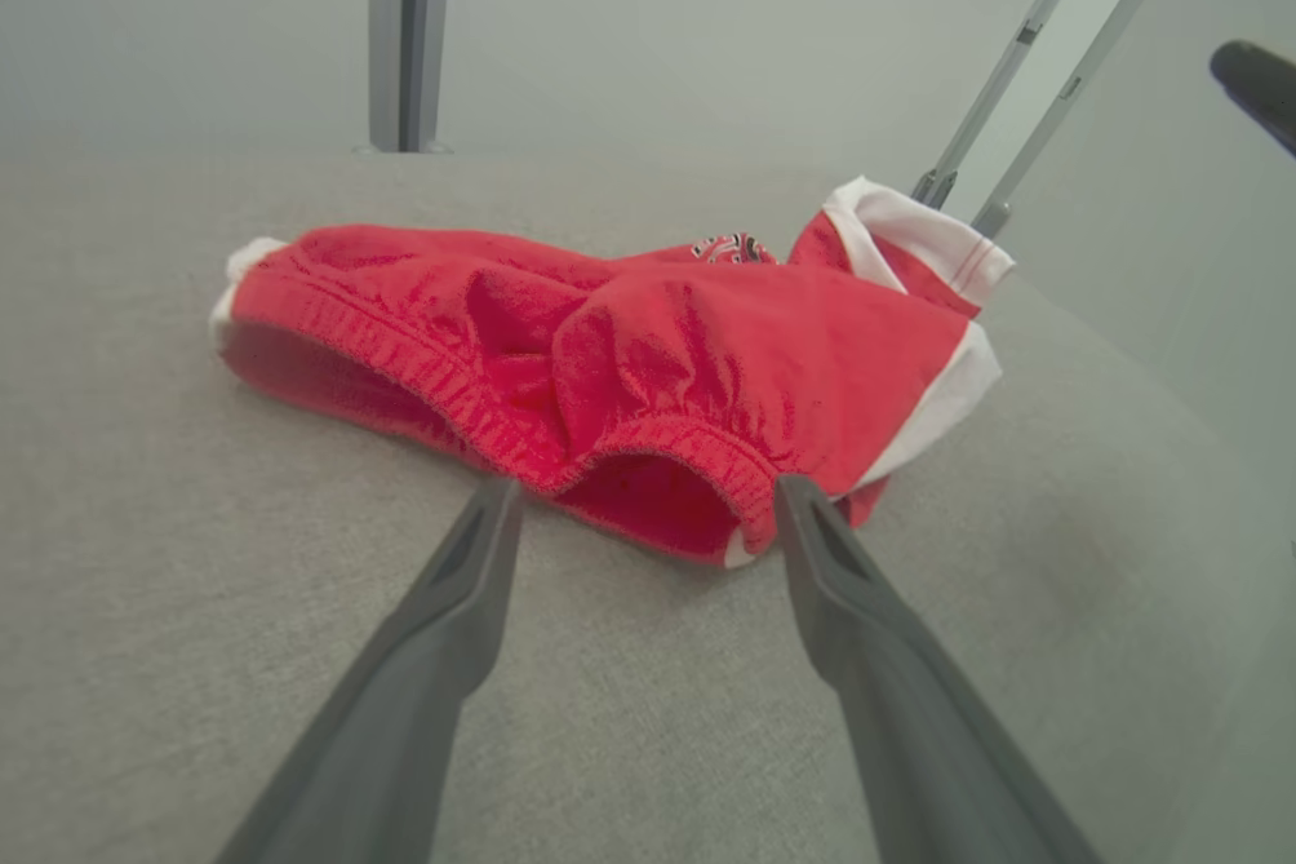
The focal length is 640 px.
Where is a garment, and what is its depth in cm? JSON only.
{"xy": [652, 379], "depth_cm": 18.2}
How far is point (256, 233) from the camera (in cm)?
26.4
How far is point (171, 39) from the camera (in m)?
0.468
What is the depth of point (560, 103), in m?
0.699
